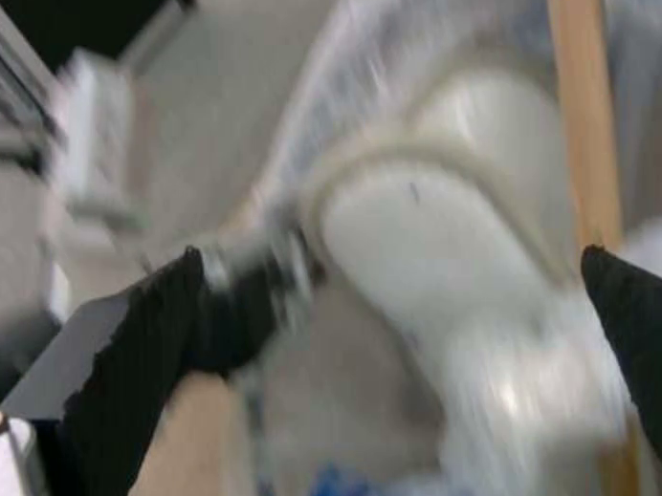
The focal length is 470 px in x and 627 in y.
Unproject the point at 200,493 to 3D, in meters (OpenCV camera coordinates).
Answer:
(-0.157, 0.223, 0.561)

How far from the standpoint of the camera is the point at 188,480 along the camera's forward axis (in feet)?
1.900

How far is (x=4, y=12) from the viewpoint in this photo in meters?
1.214

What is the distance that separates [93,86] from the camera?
12.4cm

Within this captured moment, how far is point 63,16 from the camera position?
1.294 metres

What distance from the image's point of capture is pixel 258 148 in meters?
1.035

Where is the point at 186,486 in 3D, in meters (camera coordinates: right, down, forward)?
(-0.179, 0.223, 0.577)

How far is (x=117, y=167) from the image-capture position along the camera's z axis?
12.6cm

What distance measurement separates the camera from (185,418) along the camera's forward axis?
2.064 ft

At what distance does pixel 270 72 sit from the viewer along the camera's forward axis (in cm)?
116.8

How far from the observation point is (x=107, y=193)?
4.88 inches
